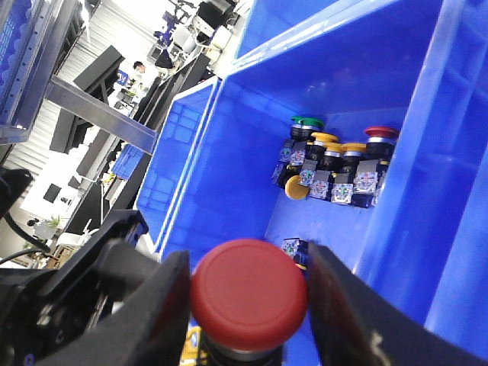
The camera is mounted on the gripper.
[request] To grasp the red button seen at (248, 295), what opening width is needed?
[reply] 1.3 in
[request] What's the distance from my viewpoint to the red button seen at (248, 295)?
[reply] 4.2 in
